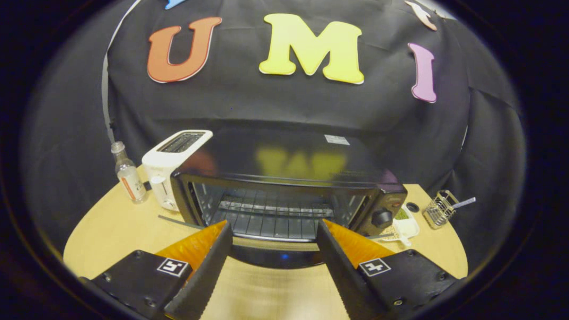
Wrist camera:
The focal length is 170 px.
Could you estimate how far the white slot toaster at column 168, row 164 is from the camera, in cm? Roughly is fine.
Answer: Close to 24 centimeters.
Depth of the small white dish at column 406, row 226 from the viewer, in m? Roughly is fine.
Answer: 0.28 meters from the camera.
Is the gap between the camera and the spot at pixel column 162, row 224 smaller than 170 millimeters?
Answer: Nope.
